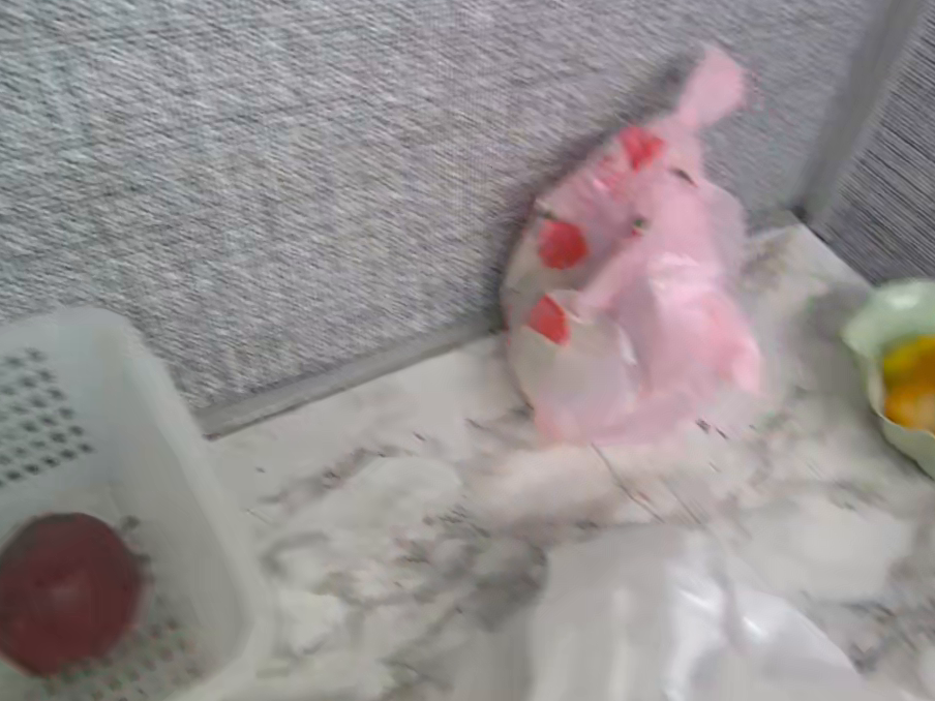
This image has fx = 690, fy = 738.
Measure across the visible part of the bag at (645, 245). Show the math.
Physical size ≈ 18.0 cm
Edge pixels: (514, 252), (743, 240)
Apparent size = sqrt((743 - 514)^2 + (252 - 240)^2) = 229 px
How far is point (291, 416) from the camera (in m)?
0.51
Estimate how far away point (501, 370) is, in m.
0.57
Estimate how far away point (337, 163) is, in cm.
49.2
